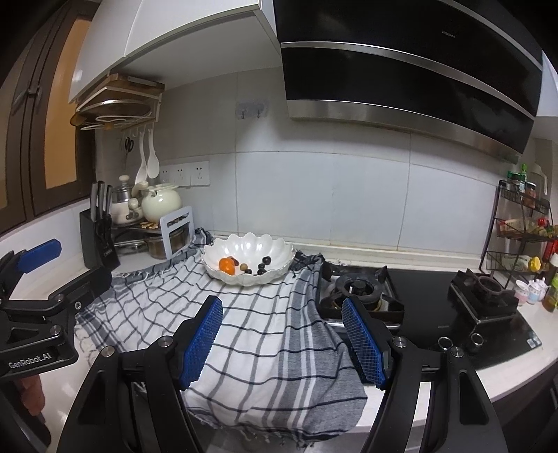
Q1. Pick the nearer of the surface at column 150, row 169 and the surface at column 259, row 344.
A1. the surface at column 259, row 344

Q2. Compute the depth of the surface at column 324, row 344 in camera coordinates. Use inches.
A2. 14.2 in

Q3. Which one is closer to the lens, the surface at column 419, row 176 or the surface at column 156, row 313, in this image?
A3. the surface at column 156, row 313

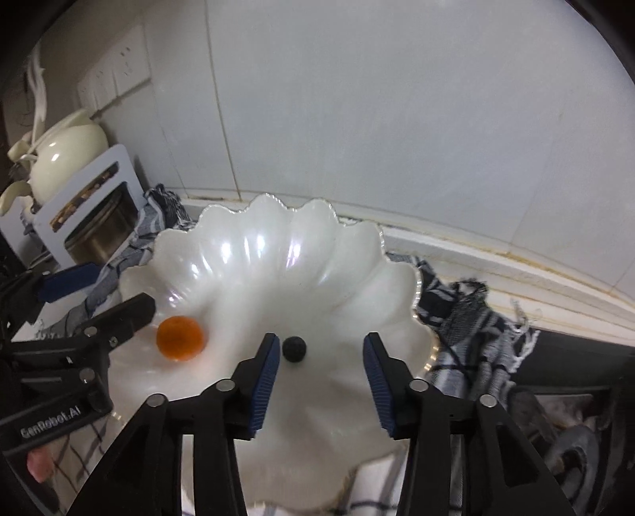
Q4. Pick the nearer of the surface at column 120, row 322 and the surface at column 259, row 307.
A4. the surface at column 120, row 322

Q5. Compute the depth of the surface at column 308, row 291 in camera coordinates. Use inches.
A5. 9.7 in

Q6. Which one is closer to the lens, the surface at column 401, row 319 or the surface at column 317, row 437, in this image?
A6. the surface at column 317, row 437

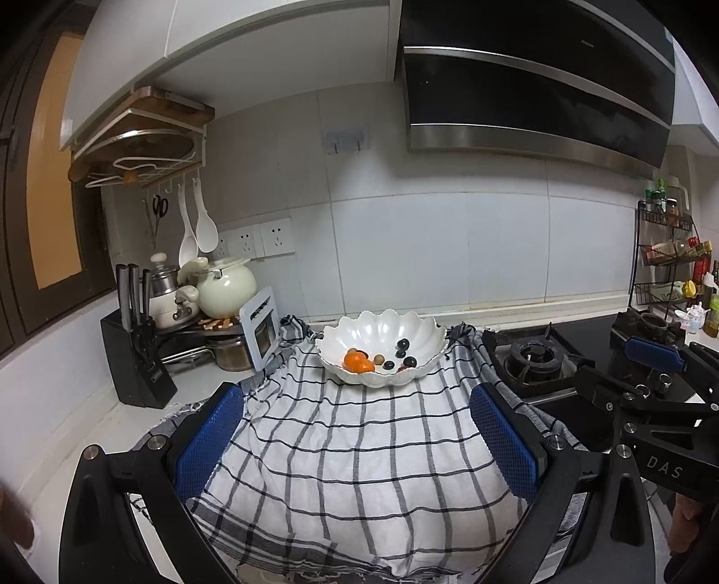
Q7. Pick the nearer of the surface at column 322, row 430 and the surface at column 361, row 114.
A7. the surface at column 322, row 430

Q8. Compute the depth of the surface at column 139, row 176 in camera coordinates. Use inches.
A8. 18.0 in

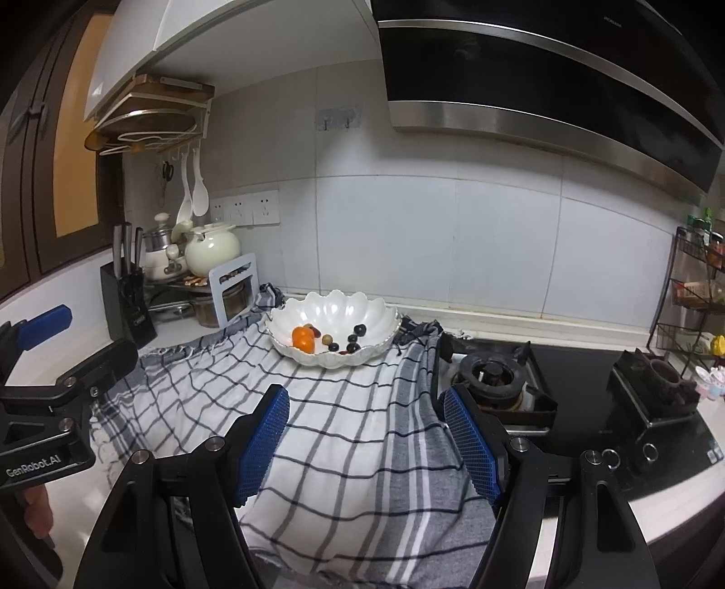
Q9. Pick the nearer of the surface at column 557, row 185 and the surface at column 413, row 478.
A9. the surface at column 413, row 478

Q10. Compute the depth of the surface at column 338, row 548 in camera coordinates. Use inches.
A10. 8.5 in

